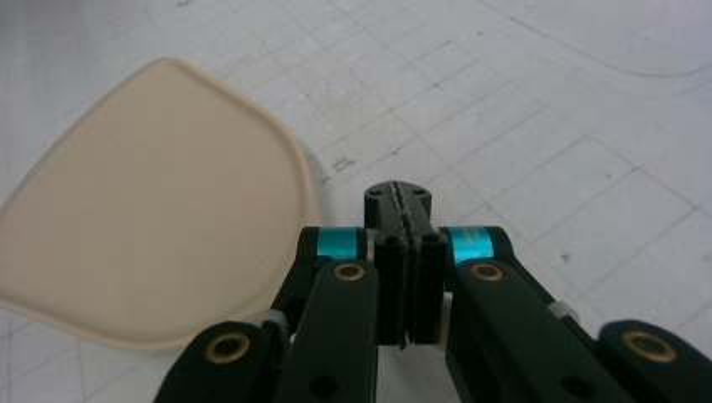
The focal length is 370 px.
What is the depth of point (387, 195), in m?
0.095
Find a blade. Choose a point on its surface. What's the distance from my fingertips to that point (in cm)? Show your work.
Where the fingertips would meet: pixel (384, 222), depth ≈ 11.2 cm
Blade: pixel (153, 202), depth ≈ 14.8 cm
Forward = object depth − fingertip depth = 14.8 − 11.2 = 3.6 cm
Right of the fingertips ≈ -9.1 cm
Down from the fingertips ≈ -0.6 cm
Straight-line distance = √(forward² + right² + down²) = √(3.6² + (-9.1)² + (-0.6)²) = 9.8 cm
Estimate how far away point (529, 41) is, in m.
0.164
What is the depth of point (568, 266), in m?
0.109
